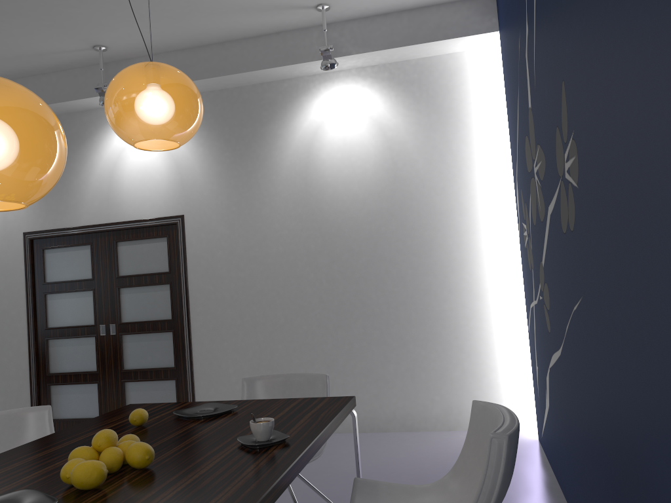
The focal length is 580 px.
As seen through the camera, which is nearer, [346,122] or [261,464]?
[261,464]

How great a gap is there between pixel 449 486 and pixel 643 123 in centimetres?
146

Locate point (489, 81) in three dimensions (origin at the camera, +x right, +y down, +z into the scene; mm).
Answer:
(1300, -1439, 4916)

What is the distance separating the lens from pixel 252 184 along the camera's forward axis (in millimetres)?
5337

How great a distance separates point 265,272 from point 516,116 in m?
2.54

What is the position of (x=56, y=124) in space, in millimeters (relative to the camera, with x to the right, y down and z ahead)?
(-661, -300, 1375)

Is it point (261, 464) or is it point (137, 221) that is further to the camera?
point (137, 221)

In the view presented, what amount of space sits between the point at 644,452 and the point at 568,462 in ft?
5.09

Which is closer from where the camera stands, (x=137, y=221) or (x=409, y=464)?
(x=409, y=464)

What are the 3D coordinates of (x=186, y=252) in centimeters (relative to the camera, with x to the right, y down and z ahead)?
(-140, 1, 545)

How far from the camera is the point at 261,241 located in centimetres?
530

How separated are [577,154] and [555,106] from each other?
0.43 metres

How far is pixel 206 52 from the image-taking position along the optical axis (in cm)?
517

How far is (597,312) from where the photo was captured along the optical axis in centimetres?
201

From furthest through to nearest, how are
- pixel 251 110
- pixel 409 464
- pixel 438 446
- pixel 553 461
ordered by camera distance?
pixel 251 110 → pixel 438 446 → pixel 409 464 → pixel 553 461

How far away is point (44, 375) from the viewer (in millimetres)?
5749

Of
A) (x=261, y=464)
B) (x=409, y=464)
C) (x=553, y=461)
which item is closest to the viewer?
(x=261, y=464)

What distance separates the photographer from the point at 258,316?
5273 millimetres

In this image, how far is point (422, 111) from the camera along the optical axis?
16.5 feet

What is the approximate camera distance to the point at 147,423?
2.36m

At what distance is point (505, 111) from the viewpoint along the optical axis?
4.88 meters

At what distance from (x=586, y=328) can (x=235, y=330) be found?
3635 mm

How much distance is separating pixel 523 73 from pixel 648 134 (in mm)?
2247
